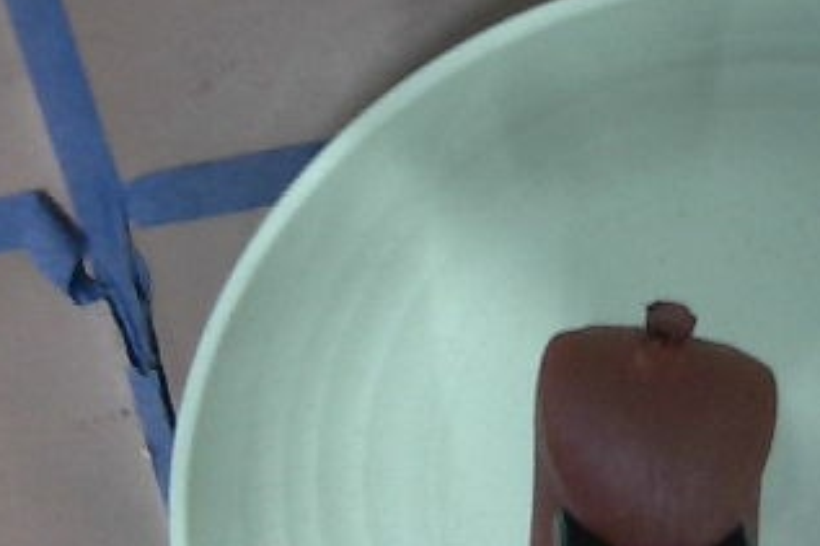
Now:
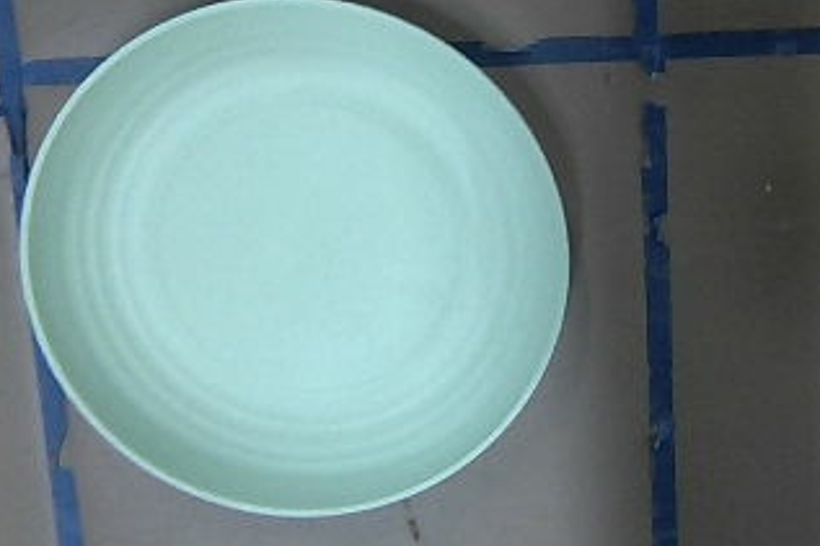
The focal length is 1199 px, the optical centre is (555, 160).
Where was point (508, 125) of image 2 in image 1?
out of view
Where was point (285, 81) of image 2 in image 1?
[686, 155]
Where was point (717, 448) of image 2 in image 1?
out of view
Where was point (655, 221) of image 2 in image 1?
out of view
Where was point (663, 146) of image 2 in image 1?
out of view
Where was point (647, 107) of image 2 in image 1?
out of view
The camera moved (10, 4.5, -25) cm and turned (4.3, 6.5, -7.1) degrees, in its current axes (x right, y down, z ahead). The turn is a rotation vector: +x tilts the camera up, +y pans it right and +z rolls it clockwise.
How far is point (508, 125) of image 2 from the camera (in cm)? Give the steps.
In image 1: out of view, so can't triangulate
Depth by eye ≈ 44.0 cm
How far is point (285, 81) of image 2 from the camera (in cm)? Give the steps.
In image 1: (686, 155)
Lens distortion: small
Without the rotation = (686, 155) rotated by (-4.3, -6.5, 7.1) degrees = (544, 253)
Disparity in x = 544 - 285 = 259 px
Pixels from centre = 544 - 555 = -11 px
Depth = (focal length × move right - pixels from centre × move ahead) / disparity = (1199 × 10 - (-11) × (-25)) / 259 = (11990 - 275) / 259 = 11715 / 259 = 45.2 cm
